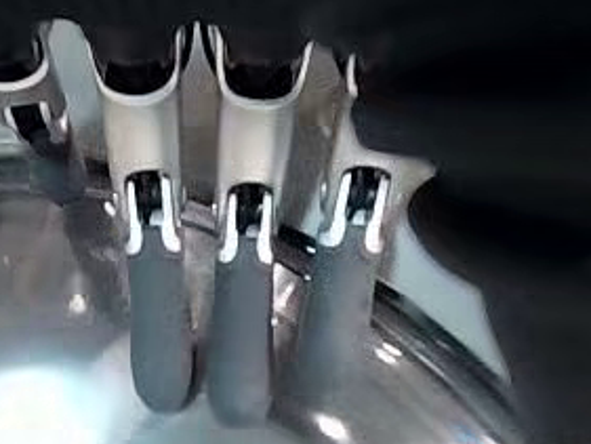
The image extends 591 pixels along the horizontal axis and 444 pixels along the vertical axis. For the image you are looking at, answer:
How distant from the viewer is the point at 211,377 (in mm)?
132

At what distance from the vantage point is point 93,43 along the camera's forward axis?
0.328ft

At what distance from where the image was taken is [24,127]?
0.13 m

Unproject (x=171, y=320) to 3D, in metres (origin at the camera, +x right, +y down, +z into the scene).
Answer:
(-0.025, 0.020, 0.128)

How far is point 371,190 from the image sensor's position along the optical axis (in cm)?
12.2

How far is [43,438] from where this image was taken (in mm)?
142

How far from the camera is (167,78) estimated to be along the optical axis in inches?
4.67

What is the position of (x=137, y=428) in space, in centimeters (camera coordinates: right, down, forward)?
(-3.5, 4.7, 14.0)

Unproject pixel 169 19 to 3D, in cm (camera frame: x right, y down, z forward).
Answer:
(-1.6, -2.5, 8.6)

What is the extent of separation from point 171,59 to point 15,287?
7.4cm

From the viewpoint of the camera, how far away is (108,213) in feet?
0.49

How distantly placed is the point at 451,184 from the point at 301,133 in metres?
0.08

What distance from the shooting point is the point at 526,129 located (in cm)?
5.5

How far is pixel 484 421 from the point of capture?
13.2cm

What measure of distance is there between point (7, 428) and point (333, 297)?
8.3 centimetres

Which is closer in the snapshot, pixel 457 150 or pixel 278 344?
pixel 457 150

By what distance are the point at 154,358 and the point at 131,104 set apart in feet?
0.17

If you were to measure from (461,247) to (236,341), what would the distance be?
0.07m

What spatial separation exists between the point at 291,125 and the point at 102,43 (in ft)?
0.12

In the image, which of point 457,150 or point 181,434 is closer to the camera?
point 457,150
